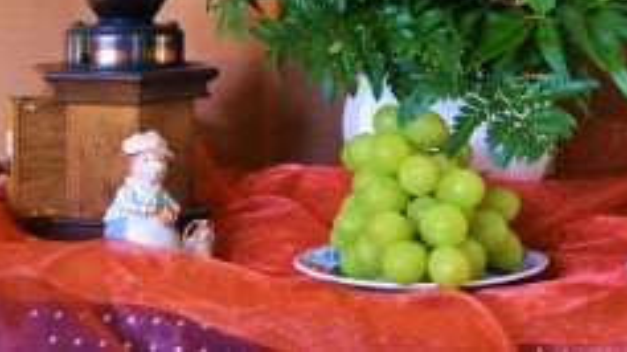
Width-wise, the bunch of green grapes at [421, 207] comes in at 0.14 metres.
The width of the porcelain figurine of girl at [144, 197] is 0.04 metres.
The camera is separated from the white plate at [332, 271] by 1.37 metres.
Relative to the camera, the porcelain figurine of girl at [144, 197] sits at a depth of 1.41 metres.
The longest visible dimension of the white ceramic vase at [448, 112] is 0.16 metres.
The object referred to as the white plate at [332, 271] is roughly 0.17 metres long.
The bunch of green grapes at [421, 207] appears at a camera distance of 1.36 metres.
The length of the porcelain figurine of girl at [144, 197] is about 0.08 metres.
